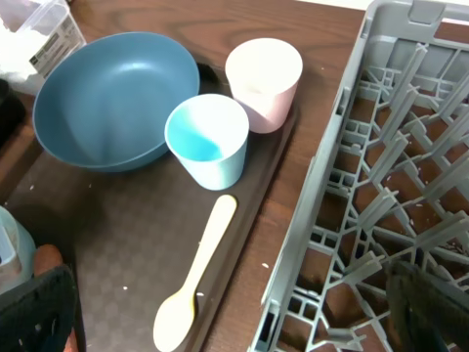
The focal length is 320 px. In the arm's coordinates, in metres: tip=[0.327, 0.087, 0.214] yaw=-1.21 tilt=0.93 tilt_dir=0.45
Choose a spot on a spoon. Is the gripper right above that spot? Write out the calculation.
Spoon: pixel (176, 311)
Going straight down, the gripper lands at: (254, 328)
Offset right in the image: about -0.072 m
Offset up in the image: about 0.014 m
Image right, in the arm's axes = (cos(yaw), sin(yaw)) = (cos(-1.21), sin(-1.21)) = (0.353, -0.936)
Image up, in the arm's axes = (-sin(yaw), cos(yaw)) = (0.936, 0.353)
Move = offset right * image right + offset up * image up = -0.072 * (0.353, -0.936) + 0.014 * (0.936, 0.353) = (-0.012, 0.072) m
Target = tip + move = (0.327, 0.087) + (-0.012, 0.072) = (0.315, 0.159) m
Length of the move = sqrt((-0.012)^2 + 0.072^2) = 0.073 m
Lined up (within 0.02 m)? 0.073 >= 0.02, so no
